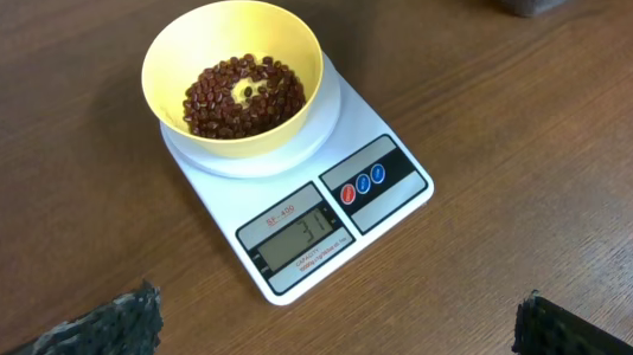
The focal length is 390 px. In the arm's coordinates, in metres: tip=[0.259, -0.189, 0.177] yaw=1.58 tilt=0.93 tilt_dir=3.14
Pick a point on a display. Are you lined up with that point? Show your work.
Display: at (311, 228)
Spot straight below the gripper: (335, 352)
Offset right in the image ≈ -0.019 m
Offset up in the image ≈ 0.082 m
Image right, in the arm's axes = (cos(yaw), sin(yaw)) = (cos(1.58), sin(1.58)) = (-0.009, 1.000)
Image up, in the arm's axes = (-sin(yaw), cos(yaw)) = (-1.000, -0.009)
Move = offset right · image right + offset up · image up = -0.019 · (-0.009, 1.000) + 0.082 · (-1.000, -0.009) = (-0.082, -0.020) m
Target = tip + move = (0.259, -0.189) + (-0.082, -0.020) = (0.177, -0.209) m
Length of the move = √((-0.082)² + (-0.020)²) = 0.084 m
Lined up (within 0.02 m)? 0.084 ≥ 0.02, so no
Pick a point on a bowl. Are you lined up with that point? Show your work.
Bowl: at (229, 28)
Spot straight below the gripper: (335, 352)
Offset right in the image ≈ -0.086 m
Offset up in the image ≈ 0.222 m
Image right, in the arm's axes = (cos(yaw), sin(yaw)) = (cos(1.58), sin(1.58)) = (-0.009, 1.000)
Image up, in the arm's axes = (-sin(yaw), cos(yaw)) = (-1.000, -0.009)
Move = offset right · image right + offset up · image up = -0.086 · (-0.009, 1.000) + 0.222 · (-1.000, -0.009) = (-0.221, -0.088) m
Target = tip + move = (0.259, -0.189) + (-0.221, -0.088) = (0.038, -0.277) m
Length of the move = √((-0.221)² + (-0.088)²) = 0.238 m
Lined up (within 0.02 m)? 0.238 ≥ 0.02, so no
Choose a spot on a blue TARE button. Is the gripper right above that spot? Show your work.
Blue TARE button: at (376, 172)
Spot straight below the gripper: (335, 352)
Offset right in the image ≈ 0.029 m
Offset up in the image ≈ 0.129 m
Image right, in the arm's axes = (cos(yaw), sin(yaw)) = (cos(1.58), sin(1.58)) = (-0.009, 1.000)
Image up, in the arm's axes = (-sin(yaw), cos(yaw)) = (-1.000, -0.009)
Move = offset right · image right + offset up · image up = 0.029 · (-0.009, 1.000) + 0.129 · (-1.000, -0.009) = (-0.129, 0.028) m
Target = tip + move = (0.259, -0.189) + (-0.129, 0.028) = (0.130, -0.161) m
Length of the move = √((-0.129)² + 0.028²) = 0.132 m
Lined up (within 0.02 m)? 0.132 ≥ 0.02, so no
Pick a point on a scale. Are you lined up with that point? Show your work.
Scale: at (302, 201)
Spot straight below the gripper: (335, 352)
Offset right in the image ≈ -0.026 m
Offset up in the image ≈ 0.101 m
Image right, in the arm's axes = (cos(yaw), sin(yaw)) = (cos(1.58), sin(1.58)) = (-0.009, 1.000)
Image up, in the arm's axes = (-sin(yaw), cos(yaw)) = (-1.000, -0.009)
Move = offset right · image right + offset up · image up = -0.026 · (-0.009, 1.000) + 0.101 · (-1.000, -0.009) = (-0.101, -0.027) m
Target = tip + move = (0.259, -0.189) + (-0.101, -0.027) = (0.158, -0.216) m
Length of the move = √((-0.101)² + (-0.027)²) = 0.105 m
Lined up (within 0.02 m)? 0.105 ≥ 0.02, so no
